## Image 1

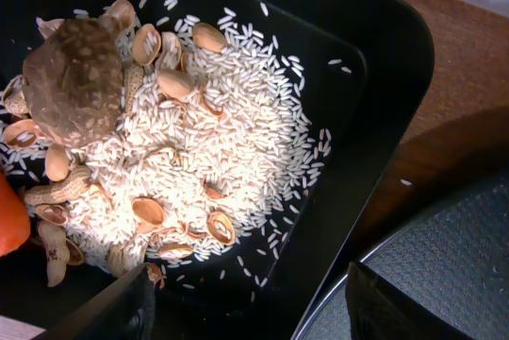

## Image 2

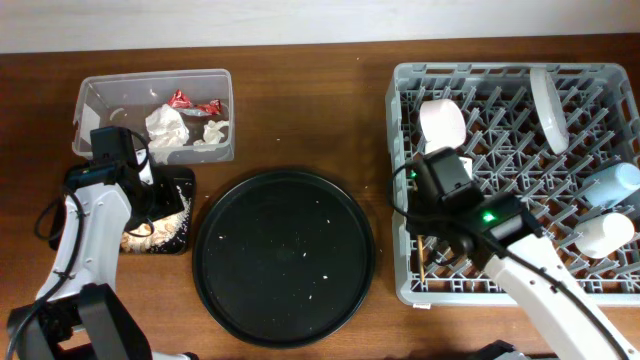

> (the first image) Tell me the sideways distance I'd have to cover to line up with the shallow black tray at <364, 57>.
6 cm right
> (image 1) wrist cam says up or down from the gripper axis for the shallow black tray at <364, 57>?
up
